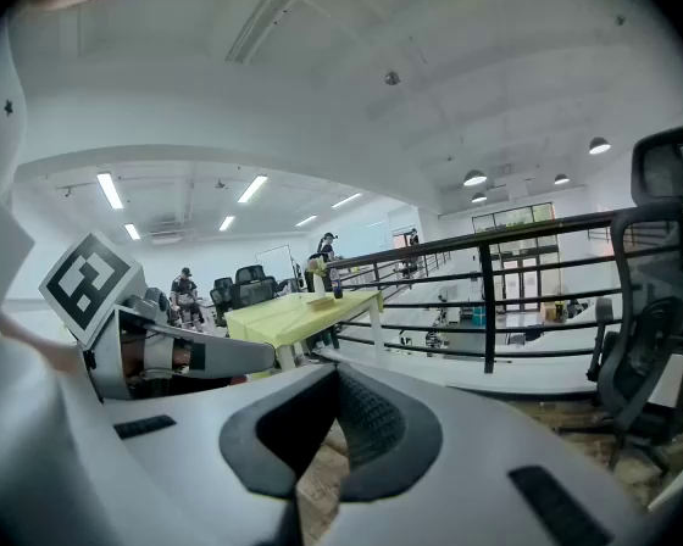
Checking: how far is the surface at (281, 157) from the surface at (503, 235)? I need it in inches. They're about 79.8 inches apart.
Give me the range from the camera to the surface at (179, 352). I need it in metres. About 0.099 metres.
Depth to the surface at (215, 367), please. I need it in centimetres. I'd estimate 10.8 centimetres.
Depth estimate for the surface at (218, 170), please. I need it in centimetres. About 333.8 centimetres from the camera.
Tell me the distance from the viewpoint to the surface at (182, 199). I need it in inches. Somewhere near 150.2 inches.
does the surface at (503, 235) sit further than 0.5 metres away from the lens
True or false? true
